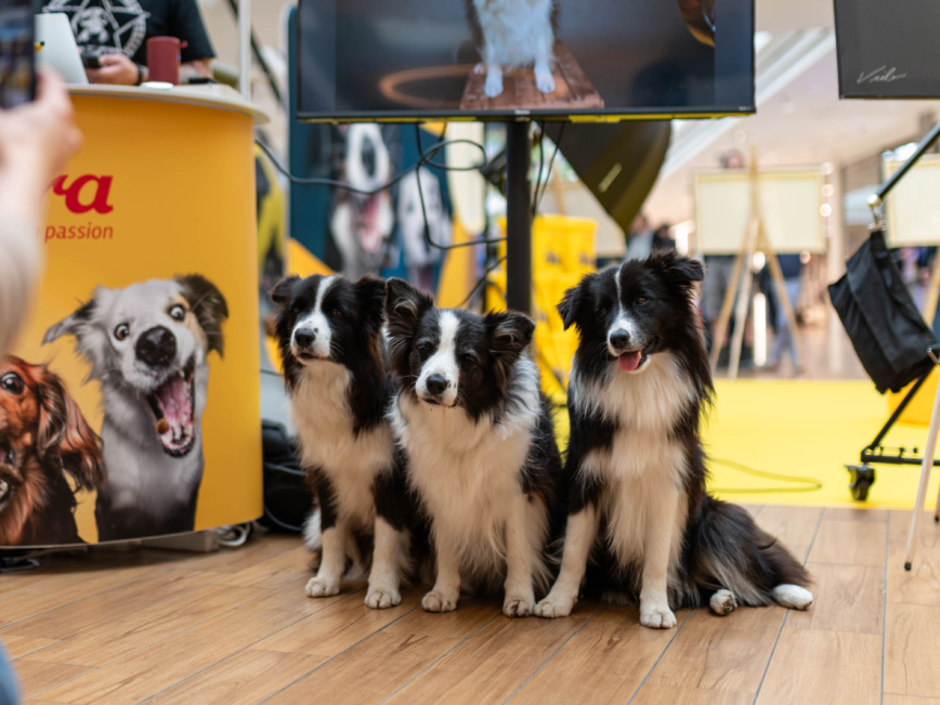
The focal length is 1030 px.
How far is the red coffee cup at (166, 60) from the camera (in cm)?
305.7
